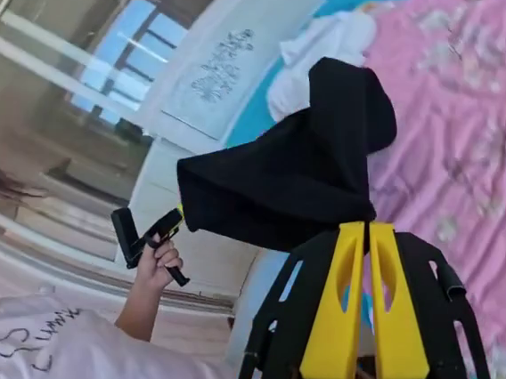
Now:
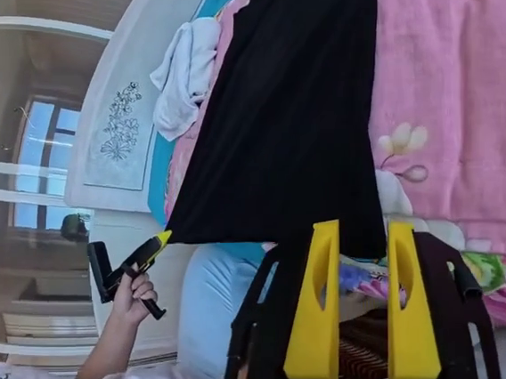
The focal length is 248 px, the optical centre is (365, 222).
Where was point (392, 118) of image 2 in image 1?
out of view
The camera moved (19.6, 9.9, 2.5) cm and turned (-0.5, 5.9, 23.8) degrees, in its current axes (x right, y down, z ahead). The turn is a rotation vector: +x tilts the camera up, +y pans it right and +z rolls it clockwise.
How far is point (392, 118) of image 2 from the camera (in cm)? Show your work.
Match in image 1: out of view, so can't triangulate
Depth by eye ≈ 20.1 cm
